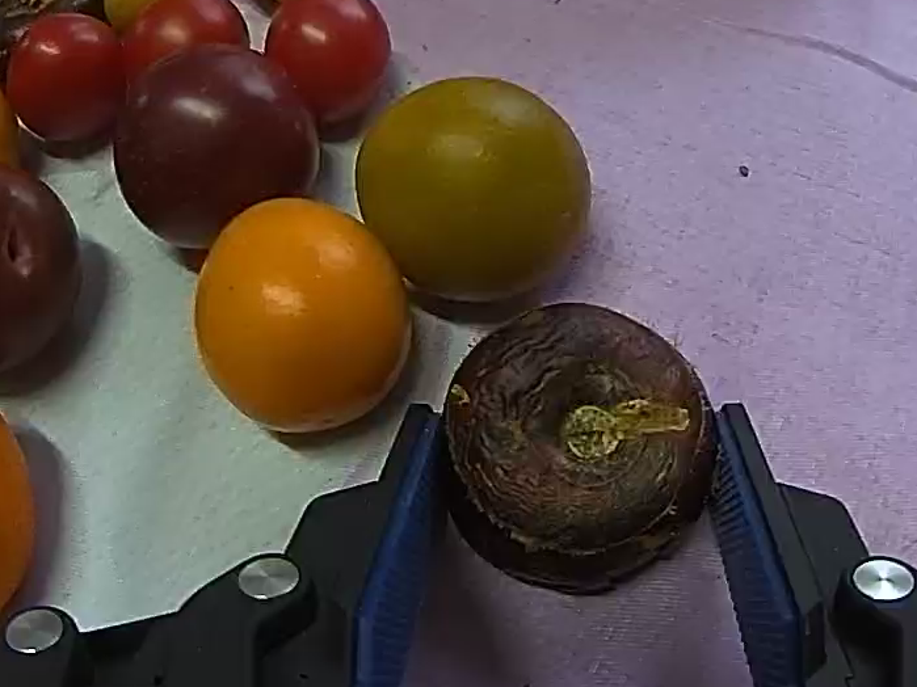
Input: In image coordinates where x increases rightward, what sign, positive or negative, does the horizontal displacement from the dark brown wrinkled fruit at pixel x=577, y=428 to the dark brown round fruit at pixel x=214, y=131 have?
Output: negative
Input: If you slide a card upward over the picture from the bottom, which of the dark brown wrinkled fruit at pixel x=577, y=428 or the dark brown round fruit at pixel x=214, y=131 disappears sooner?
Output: the dark brown wrinkled fruit
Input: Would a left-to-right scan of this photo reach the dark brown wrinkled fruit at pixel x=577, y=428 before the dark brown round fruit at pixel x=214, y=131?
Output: no
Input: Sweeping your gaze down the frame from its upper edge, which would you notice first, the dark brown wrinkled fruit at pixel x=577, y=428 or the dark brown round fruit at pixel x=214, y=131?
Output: the dark brown round fruit
